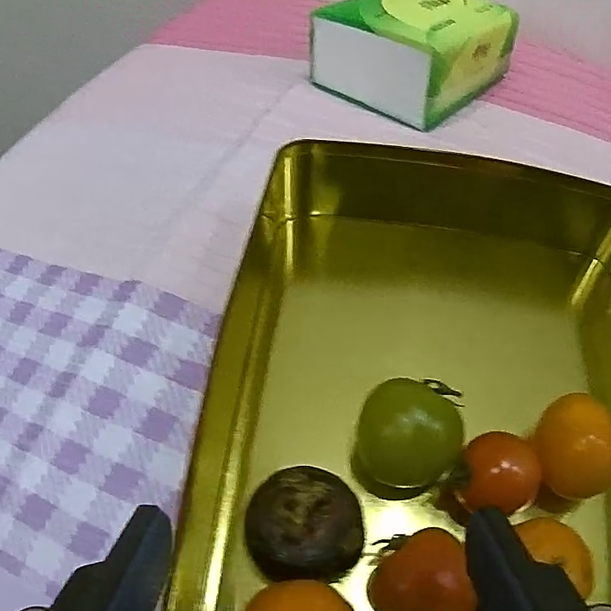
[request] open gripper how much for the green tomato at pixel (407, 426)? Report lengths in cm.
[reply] approximately 3.5 cm
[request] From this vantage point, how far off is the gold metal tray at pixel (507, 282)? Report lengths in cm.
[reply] approximately 24.1 cm
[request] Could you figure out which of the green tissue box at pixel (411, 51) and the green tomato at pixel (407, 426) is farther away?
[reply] the green tissue box
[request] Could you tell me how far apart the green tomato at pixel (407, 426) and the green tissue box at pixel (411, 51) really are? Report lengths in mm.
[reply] approximately 232 mm
